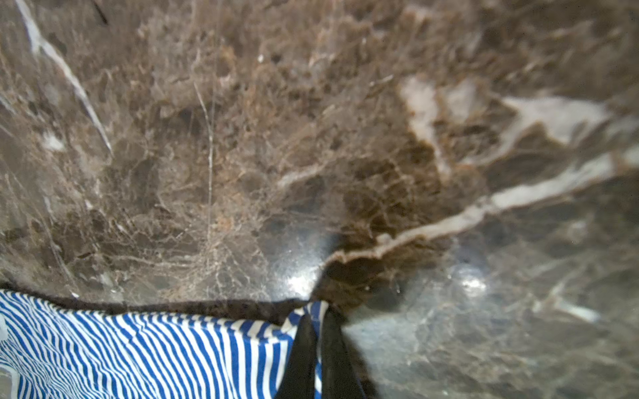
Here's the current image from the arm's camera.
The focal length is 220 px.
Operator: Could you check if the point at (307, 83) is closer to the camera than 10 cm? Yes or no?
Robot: yes
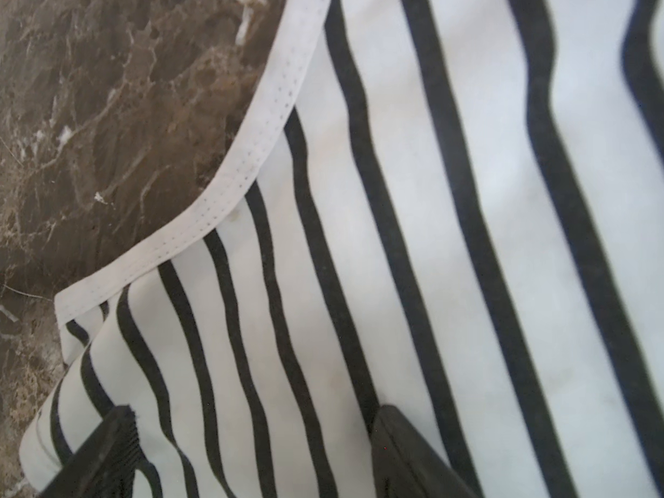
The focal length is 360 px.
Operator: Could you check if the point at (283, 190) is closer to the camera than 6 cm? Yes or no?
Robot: no
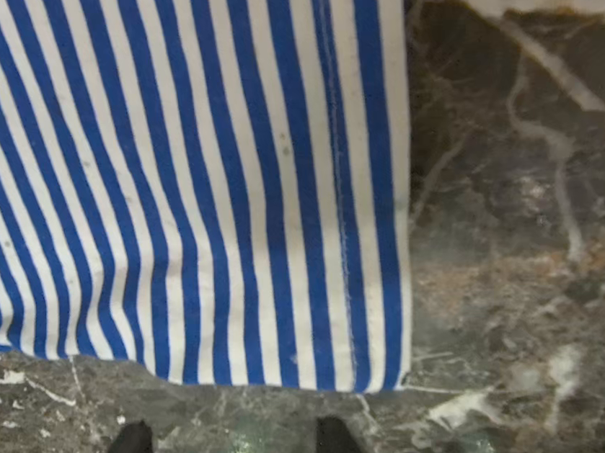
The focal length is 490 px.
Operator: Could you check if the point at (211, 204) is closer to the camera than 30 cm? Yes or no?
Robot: yes
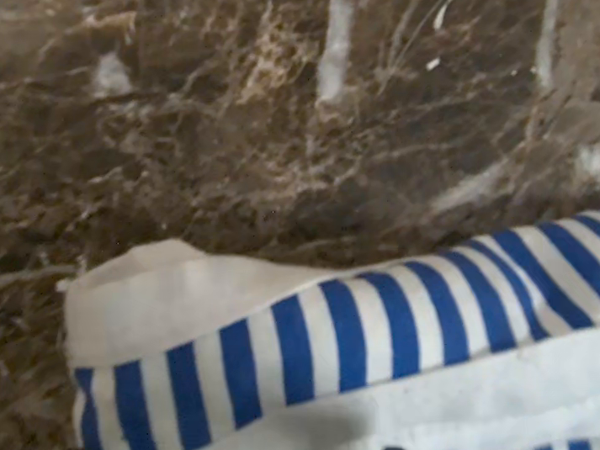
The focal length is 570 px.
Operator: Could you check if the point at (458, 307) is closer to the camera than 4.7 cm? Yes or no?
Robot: no
